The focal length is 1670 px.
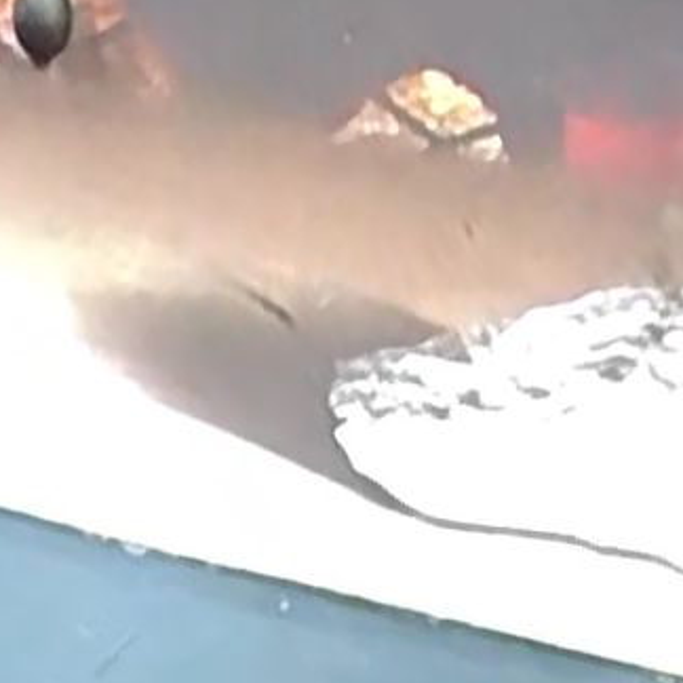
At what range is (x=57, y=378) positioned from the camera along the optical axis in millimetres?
1250

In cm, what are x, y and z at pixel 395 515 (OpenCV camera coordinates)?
(4.0, 12.7, 122.1)

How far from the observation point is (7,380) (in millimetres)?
1267

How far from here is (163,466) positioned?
1.251m

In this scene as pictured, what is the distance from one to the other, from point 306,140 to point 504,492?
0.942 feet

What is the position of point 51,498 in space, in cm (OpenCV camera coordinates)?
(-22.1, 12.0, 128.5)

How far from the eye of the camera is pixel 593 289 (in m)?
1.116

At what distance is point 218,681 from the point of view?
4.287 ft

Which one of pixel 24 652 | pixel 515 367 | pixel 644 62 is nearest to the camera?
pixel 644 62

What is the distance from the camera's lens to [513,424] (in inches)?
46.55

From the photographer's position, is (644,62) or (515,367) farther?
(515,367)

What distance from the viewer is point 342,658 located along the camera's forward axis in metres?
1.266

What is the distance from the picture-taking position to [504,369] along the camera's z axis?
1.162 m

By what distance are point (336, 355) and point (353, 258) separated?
0.244ft

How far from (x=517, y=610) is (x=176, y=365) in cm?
30.7

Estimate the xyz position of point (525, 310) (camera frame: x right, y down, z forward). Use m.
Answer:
(0.127, -0.021, 1.141)

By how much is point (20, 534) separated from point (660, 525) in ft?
1.732

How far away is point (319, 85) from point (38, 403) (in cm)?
32.2

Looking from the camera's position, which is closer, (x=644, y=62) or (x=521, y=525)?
(x=644, y=62)

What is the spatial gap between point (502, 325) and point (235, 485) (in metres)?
0.241

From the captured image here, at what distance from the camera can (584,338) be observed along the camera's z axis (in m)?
1.141

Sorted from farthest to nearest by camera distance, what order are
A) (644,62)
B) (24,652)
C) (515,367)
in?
1. (24,652)
2. (515,367)
3. (644,62)

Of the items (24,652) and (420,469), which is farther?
(24,652)
